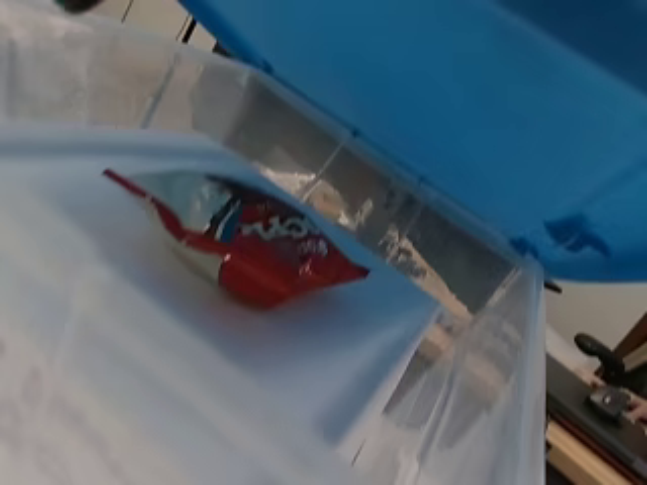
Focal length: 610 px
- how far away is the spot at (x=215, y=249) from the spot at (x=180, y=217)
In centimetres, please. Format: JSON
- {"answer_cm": 2.0}
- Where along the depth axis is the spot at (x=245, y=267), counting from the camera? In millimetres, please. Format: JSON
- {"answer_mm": 240}
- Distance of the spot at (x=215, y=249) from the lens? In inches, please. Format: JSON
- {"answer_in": 9.3}
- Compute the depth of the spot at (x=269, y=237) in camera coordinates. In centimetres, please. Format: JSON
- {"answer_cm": 25.4}
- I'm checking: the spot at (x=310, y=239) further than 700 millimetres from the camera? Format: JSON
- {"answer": false}
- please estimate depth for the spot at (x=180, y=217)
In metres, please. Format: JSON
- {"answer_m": 0.242}
